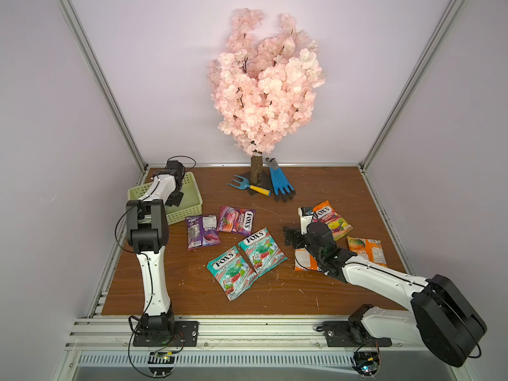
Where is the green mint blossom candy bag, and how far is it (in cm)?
(263, 253), 90.8 cm
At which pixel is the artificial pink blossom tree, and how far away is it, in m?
(265, 81), 0.662 m
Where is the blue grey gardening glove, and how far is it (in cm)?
(281, 186), 111.7 cm
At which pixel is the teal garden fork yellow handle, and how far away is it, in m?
(243, 186), 1.141 m
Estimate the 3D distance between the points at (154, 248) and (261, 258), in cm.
43.3
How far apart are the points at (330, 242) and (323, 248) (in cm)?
2.5
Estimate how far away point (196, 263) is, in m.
0.91
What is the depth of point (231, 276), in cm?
84.6
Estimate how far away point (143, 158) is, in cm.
124.4
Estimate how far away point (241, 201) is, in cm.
109.9
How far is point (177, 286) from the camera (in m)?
0.85
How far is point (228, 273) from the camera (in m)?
0.85
